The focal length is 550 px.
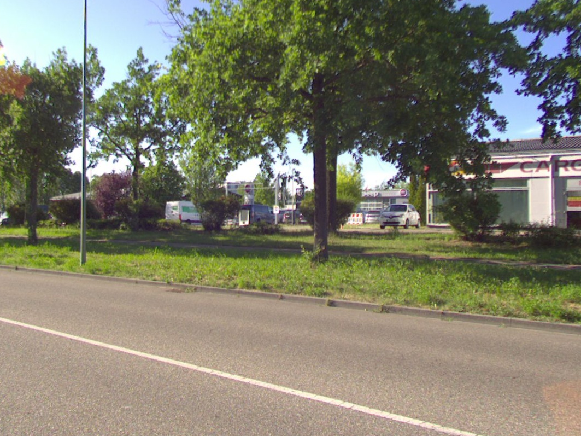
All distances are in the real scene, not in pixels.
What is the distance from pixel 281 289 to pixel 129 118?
21.9 meters

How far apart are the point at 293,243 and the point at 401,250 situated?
4587 millimetres

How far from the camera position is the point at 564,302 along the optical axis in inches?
373

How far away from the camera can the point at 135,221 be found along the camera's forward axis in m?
29.7

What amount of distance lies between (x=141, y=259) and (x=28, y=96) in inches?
330

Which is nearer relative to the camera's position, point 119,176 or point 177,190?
point 119,176

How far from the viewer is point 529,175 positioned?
29.3 metres

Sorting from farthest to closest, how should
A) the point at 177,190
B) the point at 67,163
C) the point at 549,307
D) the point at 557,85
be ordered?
the point at 177,190
the point at 67,163
the point at 557,85
the point at 549,307

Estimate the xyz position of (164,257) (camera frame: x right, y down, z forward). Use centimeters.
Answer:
(-406, 123, 1728)

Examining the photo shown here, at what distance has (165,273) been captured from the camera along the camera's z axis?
44.6 ft

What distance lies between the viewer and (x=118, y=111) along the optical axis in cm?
2761

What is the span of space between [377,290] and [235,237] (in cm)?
1635

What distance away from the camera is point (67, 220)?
34884 millimetres

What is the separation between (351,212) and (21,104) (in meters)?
14.3

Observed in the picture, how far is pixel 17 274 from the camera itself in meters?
14.9

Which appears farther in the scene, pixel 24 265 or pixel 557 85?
pixel 557 85

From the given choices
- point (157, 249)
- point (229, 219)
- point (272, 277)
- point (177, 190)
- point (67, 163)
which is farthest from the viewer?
point (177, 190)

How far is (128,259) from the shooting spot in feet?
55.2

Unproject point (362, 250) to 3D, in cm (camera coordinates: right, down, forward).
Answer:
(246, 111, 1981)

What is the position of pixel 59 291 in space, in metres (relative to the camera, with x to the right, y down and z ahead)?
(-4.97, 1.54, 11.24)

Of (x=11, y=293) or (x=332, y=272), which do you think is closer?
(x=11, y=293)

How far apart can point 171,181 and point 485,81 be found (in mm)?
48355

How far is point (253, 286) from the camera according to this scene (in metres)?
11.4
